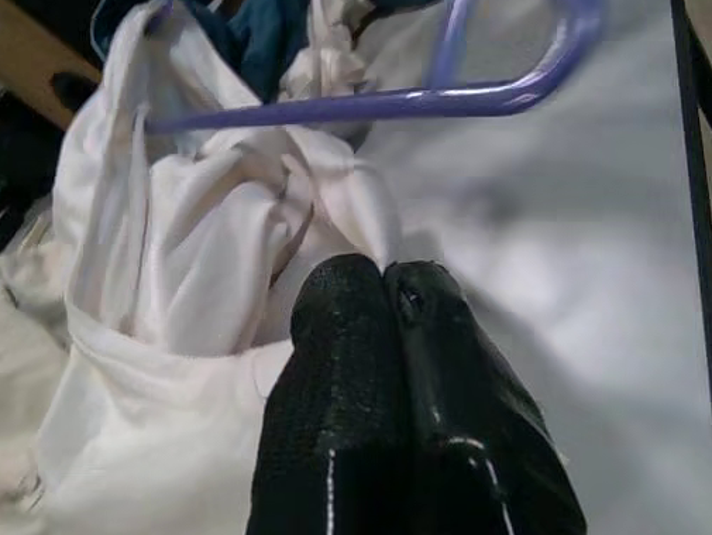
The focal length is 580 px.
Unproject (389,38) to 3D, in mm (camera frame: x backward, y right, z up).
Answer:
(-375, 22, 154)

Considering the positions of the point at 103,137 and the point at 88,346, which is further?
the point at 103,137

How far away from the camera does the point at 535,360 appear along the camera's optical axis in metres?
0.18

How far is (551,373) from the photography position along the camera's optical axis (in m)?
0.17

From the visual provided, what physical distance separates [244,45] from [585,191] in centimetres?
27.3

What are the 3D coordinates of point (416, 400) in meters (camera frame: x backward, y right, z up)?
(-0.064, 0.006, -0.015)

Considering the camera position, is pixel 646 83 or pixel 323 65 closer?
pixel 646 83

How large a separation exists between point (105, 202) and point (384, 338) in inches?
8.00

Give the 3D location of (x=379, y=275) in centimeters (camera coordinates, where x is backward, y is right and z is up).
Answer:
(-8.9, 0.3, -0.1)

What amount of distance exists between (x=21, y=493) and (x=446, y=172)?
25.2 cm

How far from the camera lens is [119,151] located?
0.25m

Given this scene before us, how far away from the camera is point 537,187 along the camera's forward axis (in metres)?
0.21

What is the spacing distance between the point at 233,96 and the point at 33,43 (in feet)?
2.57

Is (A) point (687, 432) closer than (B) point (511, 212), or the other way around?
(A) point (687, 432)

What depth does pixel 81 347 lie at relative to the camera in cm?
19.8

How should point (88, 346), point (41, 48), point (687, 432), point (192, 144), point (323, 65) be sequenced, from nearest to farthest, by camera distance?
point (687, 432) < point (88, 346) < point (192, 144) < point (323, 65) < point (41, 48)

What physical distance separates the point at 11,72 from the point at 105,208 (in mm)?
907

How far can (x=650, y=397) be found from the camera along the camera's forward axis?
0.15 metres

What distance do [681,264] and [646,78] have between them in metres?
0.09

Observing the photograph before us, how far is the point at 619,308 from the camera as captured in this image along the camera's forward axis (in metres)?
0.17

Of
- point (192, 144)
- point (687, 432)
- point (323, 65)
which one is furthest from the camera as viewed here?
point (323, 65)

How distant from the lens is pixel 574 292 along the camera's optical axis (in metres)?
0.18

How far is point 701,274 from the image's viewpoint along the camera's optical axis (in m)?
0.16
